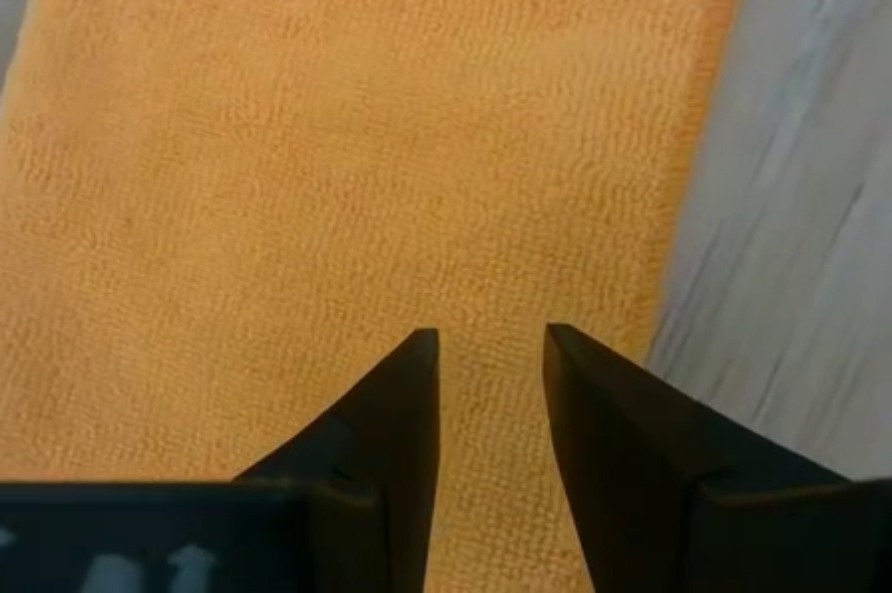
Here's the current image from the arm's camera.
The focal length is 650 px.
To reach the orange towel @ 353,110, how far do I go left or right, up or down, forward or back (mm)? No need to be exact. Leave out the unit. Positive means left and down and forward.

26, -35, 44

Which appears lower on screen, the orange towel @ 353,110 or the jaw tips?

the jaw tips

